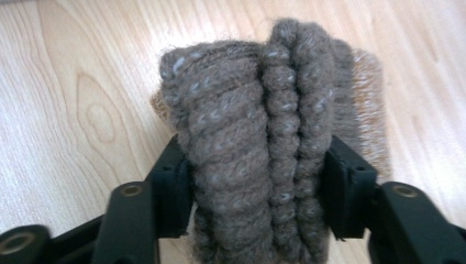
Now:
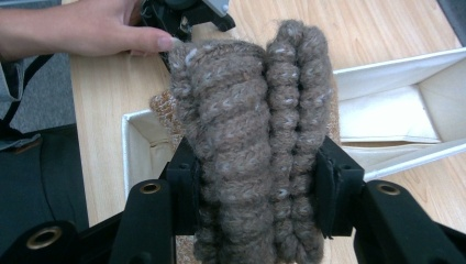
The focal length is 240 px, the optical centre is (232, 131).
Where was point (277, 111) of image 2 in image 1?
moved
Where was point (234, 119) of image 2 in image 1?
moved
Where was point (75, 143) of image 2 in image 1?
out of view
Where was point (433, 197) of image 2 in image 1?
out of view
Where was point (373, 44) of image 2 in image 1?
out of view
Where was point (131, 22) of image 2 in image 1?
out of view
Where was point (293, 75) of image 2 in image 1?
moved
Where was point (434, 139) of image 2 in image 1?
out of view
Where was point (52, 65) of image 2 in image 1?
out of view
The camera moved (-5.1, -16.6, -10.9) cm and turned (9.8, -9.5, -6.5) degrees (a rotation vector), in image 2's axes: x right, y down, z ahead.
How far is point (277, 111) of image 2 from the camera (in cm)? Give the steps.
Match in image 1: it moved, so can't triangulate
Depth by eye ≈ 8.2 cm
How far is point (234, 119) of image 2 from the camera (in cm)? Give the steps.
Match in image 1: it moved, so can't triangulate
Depth by eye ≈ 7.4 cm
